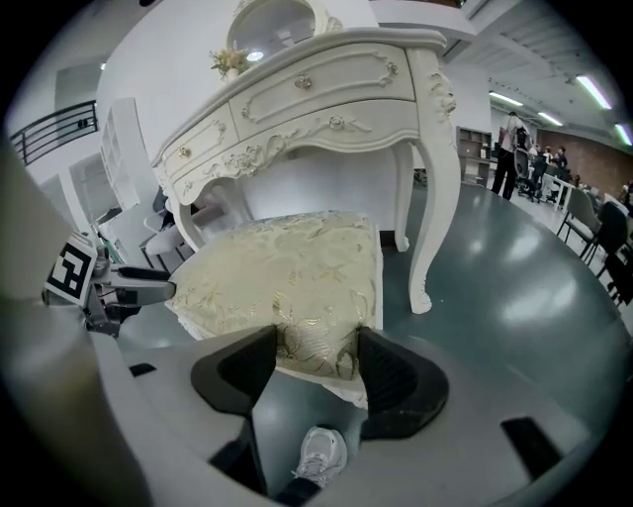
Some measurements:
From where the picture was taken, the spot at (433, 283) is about 53.1 centimetres away.
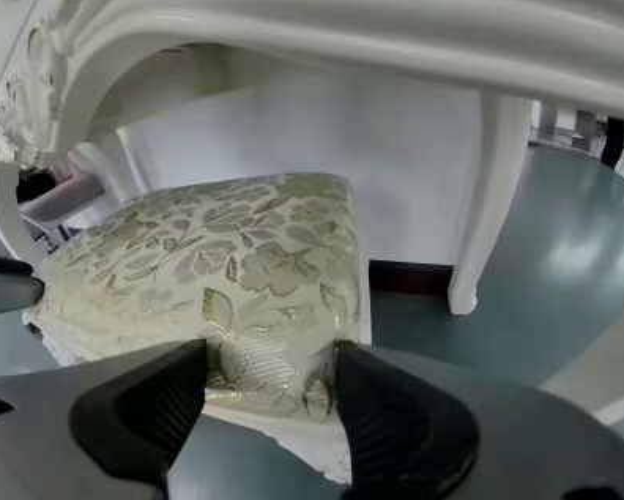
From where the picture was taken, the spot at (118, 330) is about 9.6 centimetres away.
